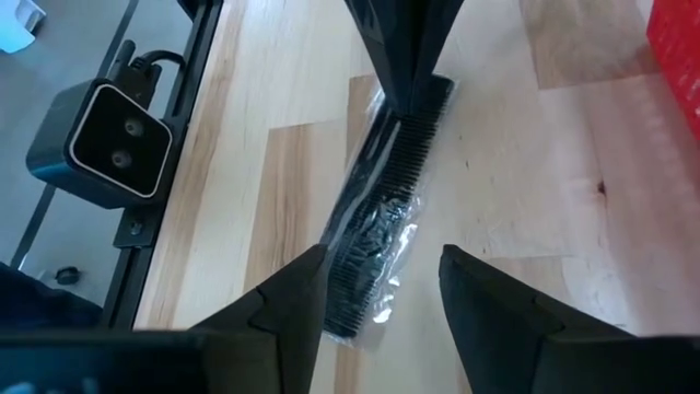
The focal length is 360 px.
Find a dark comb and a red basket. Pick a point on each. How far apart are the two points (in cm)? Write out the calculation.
Dark comb: at (373, 206), depth ≈ 15.1 cm
Red basket: at (674, 23), depth ≈ 12.7 cm
Difference across the image ≈ 12.5 cm
Depth difference = 15.1 - 12.7 = 2.4 cm
Total distance = √(difference across the image² + depth difference²) = √(12.5² + 2.4²) = 12.7 cm
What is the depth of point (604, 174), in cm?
13.1
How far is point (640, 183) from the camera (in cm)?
12.6
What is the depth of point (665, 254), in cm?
11.5
